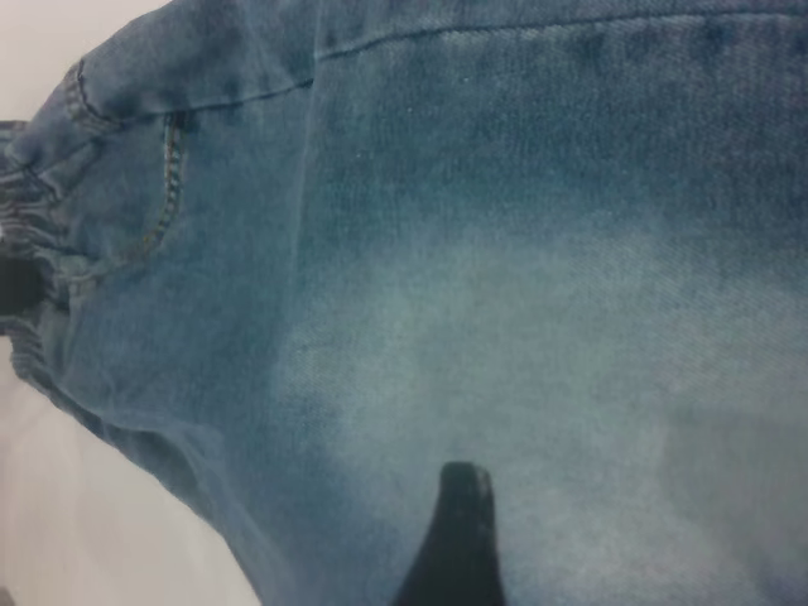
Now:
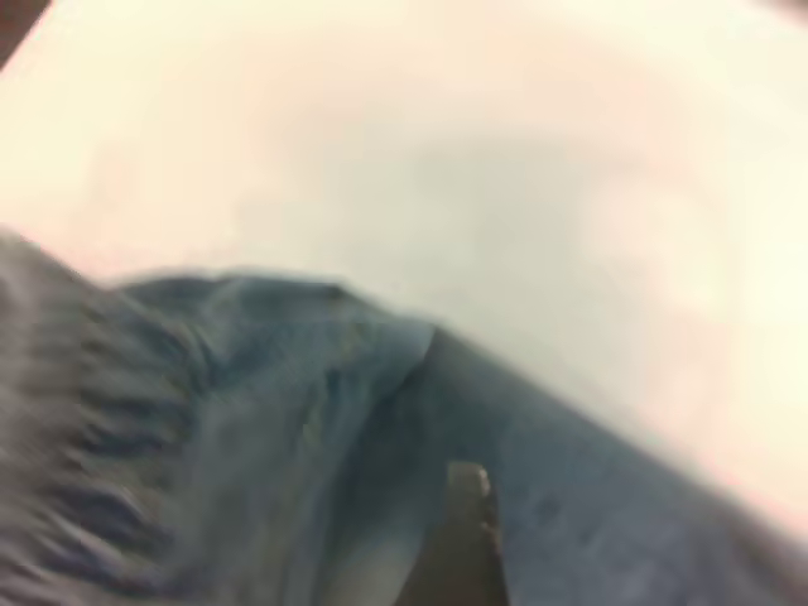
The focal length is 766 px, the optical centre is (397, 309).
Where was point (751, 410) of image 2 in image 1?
out of view
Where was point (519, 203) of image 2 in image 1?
out of view
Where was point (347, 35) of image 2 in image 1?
out of view
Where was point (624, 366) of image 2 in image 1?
out of view
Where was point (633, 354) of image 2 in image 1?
out of view
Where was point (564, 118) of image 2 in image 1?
out of view
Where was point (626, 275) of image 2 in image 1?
out of view
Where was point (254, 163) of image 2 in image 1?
out of view
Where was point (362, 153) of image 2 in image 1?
out of view
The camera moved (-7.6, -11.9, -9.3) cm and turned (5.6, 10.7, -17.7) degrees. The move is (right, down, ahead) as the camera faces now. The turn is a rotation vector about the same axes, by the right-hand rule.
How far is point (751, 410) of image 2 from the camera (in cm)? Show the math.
Same point in image 1: out of view, so can't triangulate
Depth: about 34.2 cm
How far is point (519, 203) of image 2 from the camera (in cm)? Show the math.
Same point in image 1: out of view, so can't triangulate
Depth: about 41.8 cm
